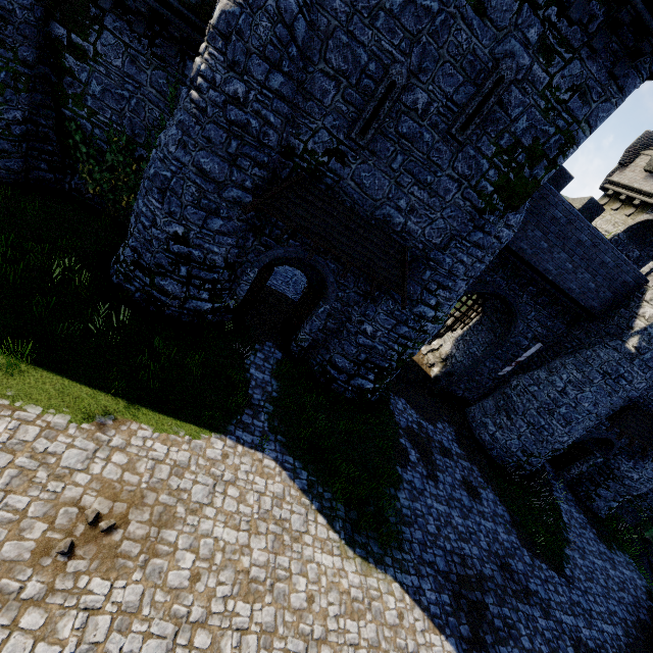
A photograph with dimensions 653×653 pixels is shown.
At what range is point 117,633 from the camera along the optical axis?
218 inches

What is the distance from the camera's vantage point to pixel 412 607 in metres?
8.90

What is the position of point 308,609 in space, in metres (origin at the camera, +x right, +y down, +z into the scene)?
(-0.41, 6.43, 7.42)

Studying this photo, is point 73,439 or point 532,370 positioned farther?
point 532,370

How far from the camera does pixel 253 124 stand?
346 inches

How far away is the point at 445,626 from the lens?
9.05 m

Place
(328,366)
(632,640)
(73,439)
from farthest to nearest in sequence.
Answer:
(632,640), (328,366), (73,439)

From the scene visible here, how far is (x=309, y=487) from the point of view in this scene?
32.3ft

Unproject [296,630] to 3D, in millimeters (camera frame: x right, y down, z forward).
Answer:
(-646, 6519, 7012)

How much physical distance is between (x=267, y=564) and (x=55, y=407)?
6.04 metres

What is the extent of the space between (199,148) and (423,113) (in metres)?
6.31

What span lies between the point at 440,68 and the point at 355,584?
13.7m

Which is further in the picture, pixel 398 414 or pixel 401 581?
pixel 398 414

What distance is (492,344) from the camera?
19.0 meters

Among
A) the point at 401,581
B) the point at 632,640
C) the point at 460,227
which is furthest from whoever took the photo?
the point at 632,640

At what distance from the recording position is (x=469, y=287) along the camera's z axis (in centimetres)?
1614

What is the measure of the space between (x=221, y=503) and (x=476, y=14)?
1349 cm

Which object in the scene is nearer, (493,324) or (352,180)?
(352,180)

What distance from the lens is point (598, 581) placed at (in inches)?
602

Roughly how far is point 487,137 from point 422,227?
119 inches

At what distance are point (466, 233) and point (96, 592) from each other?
42.8 feet

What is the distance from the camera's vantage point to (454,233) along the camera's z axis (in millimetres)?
11258

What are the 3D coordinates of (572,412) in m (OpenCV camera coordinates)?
(12.04, 4.21, 15.95)
